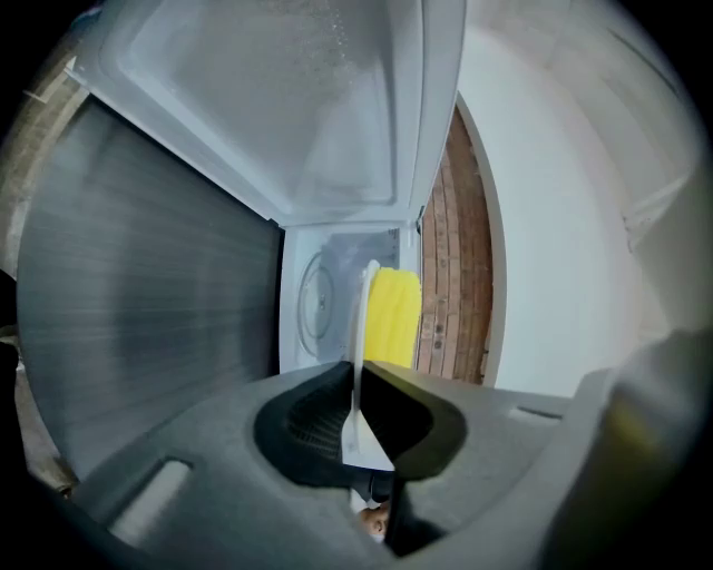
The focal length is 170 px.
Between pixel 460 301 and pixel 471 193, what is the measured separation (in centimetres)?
53.5

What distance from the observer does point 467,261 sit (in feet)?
2.199

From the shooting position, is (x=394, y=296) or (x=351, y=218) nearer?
(x=394, y=296)

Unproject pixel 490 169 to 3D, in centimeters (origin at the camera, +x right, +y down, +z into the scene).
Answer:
(59.3, -50.4, 53.9)

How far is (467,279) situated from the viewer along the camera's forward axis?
26.24 inches

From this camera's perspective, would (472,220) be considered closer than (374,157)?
No

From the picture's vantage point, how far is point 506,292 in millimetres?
517

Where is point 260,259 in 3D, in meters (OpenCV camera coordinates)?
(-0.156, -0.038, 0.249)

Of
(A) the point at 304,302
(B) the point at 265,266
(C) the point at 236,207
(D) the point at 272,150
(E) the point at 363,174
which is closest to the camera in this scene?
(D) the point at 272,150

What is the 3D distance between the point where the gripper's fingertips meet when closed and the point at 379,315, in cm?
3.9

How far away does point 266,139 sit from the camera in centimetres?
10.5

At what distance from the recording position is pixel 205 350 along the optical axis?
0.501ft

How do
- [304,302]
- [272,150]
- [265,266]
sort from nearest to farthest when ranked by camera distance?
[272,150], [265,266], [304,302]

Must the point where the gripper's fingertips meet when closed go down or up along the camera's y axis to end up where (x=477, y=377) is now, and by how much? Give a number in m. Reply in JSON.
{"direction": "down", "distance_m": 0.392}

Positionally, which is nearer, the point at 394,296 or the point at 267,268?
the point at 394,296

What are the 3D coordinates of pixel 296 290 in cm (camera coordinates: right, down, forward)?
(-10.4, 1.1, 28.3)

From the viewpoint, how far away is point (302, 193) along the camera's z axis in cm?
18.7

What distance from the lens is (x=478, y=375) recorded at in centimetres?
62.8

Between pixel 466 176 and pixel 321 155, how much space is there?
912 millimetres

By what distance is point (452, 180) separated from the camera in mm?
693

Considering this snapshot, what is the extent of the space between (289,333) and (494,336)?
767 millimetres

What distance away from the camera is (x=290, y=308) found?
280 millimetres

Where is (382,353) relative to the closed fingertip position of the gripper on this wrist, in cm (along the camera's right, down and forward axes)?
(1.4, 0.6, 2.5)

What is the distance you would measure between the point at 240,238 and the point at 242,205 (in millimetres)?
49

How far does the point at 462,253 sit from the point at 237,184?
0.807 meters

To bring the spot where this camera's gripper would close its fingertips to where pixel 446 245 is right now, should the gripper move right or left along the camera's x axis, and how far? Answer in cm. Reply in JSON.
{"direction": "right", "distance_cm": 39.4}

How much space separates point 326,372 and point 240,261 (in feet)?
0.680
